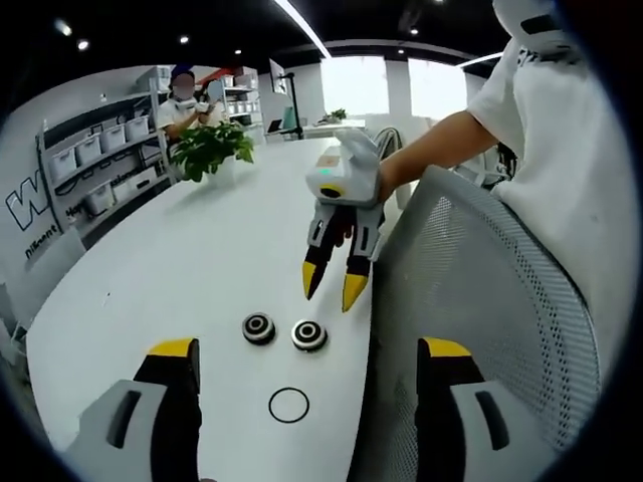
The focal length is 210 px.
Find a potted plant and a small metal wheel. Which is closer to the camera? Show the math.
Potted plant: pixel (206, 150), depth ≈ 69.8 cm
Small metal wheel: pixel (308, 336), depth ≈ 23.5 cm
Comparison: 23.5 < 69.8
Closer: small metal wheel
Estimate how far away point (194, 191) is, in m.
0.889
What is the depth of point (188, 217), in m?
0.632
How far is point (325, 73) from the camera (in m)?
4.301
